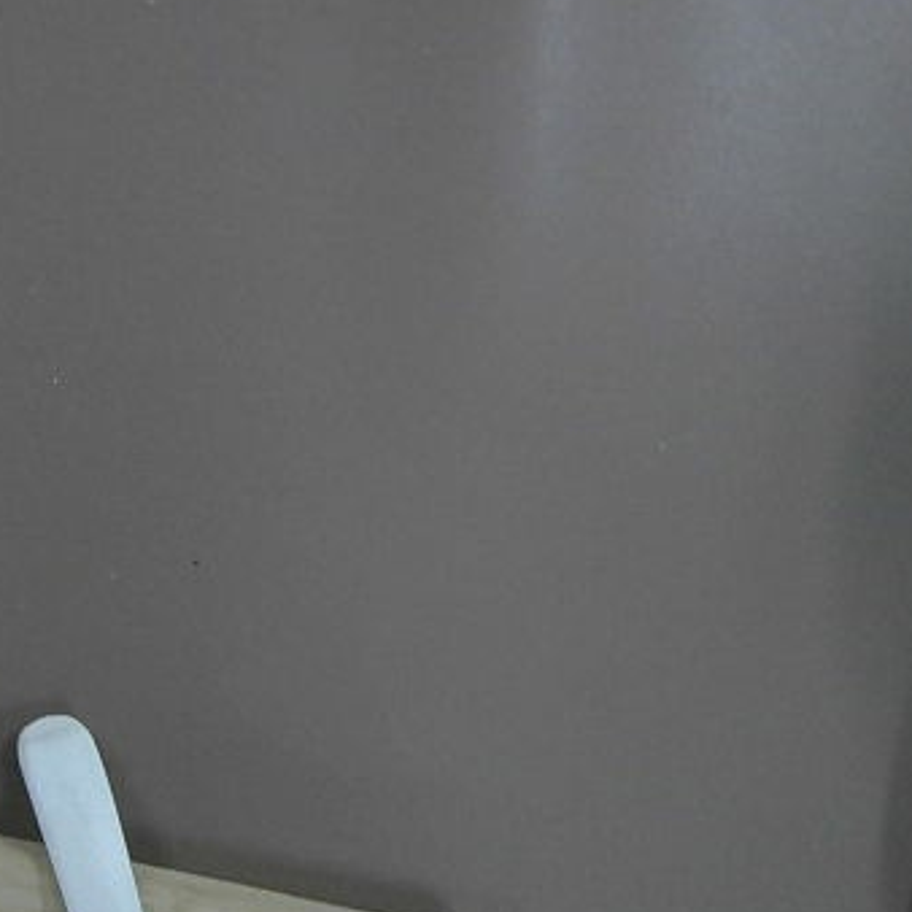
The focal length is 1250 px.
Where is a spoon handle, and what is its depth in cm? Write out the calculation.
Position in the image: (58, 748)
Edge pixels: (58, 877), (127, 855)
Size in the image = √((127 − 58)² + (877 − 855)²) = 72 px
True size ≈ 1.5 cm
Depth = focal length × true size ÷ size in the image = 1250 × 1.5 ÷ 72 = 26.0 cm
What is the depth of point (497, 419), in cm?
32.0
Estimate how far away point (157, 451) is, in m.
0.30
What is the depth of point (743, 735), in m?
0.34
